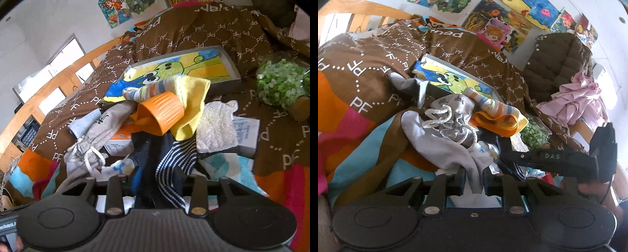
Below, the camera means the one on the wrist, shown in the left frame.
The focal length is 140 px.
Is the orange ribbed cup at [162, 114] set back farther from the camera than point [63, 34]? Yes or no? No.
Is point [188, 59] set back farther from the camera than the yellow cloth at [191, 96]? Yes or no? Yes.
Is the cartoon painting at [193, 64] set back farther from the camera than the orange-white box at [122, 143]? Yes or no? Yes.
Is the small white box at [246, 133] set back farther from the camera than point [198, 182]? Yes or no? Yes.
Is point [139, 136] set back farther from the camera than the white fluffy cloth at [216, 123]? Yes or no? Yes.
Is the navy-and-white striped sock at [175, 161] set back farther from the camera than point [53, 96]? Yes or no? No.
